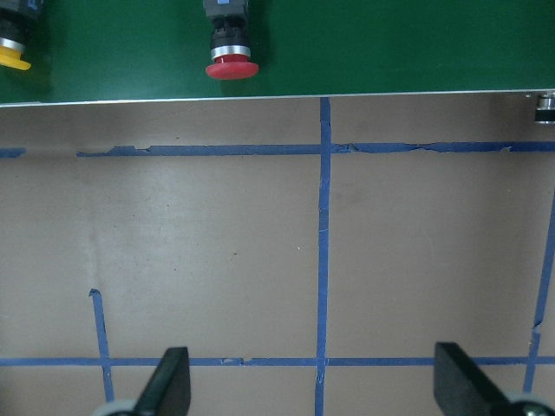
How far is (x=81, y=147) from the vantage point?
40.3 centimetres

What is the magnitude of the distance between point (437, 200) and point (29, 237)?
42.8 centimetres

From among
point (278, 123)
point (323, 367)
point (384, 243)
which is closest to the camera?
point (278, 123)

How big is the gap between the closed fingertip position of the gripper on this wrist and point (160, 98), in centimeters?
24.2

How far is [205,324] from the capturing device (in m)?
0.448

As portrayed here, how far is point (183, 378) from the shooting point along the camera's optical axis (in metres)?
0.138

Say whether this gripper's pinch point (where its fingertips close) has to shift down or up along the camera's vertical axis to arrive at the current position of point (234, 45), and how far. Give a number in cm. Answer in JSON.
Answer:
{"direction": "up", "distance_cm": 17.4}

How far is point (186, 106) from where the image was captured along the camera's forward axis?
0.392 m

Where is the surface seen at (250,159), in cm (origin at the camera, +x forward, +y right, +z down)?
(40.4, -2.9, -4.8)

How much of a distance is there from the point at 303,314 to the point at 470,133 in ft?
0.834

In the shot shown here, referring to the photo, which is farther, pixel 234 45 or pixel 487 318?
pixel 487 318

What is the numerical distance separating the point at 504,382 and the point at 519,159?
257mm

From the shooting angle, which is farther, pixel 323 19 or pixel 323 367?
pixel 323 367

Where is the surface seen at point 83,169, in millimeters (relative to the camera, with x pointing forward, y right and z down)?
(408, -198, -39)

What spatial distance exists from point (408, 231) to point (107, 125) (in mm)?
322

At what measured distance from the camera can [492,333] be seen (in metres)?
0.446

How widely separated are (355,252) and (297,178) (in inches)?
3.97

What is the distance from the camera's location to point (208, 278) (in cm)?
43.5

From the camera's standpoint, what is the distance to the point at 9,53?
29.4 cm

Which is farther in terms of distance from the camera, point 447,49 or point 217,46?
point 447,49

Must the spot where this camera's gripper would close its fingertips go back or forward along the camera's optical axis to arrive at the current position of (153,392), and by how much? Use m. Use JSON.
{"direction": "back", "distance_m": 0.046}

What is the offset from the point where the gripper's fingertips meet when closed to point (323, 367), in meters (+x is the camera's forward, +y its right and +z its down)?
(0.298, 0.039, 0.123)

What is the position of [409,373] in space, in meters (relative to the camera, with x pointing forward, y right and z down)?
(0.459, 0.149, 0.189)

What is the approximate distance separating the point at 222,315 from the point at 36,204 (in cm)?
22.6

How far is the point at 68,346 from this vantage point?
1.496ft

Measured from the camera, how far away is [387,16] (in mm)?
306

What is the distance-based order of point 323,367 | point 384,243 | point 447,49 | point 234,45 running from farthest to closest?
point 323,367, point 384,243, point 447,49, point 234,45
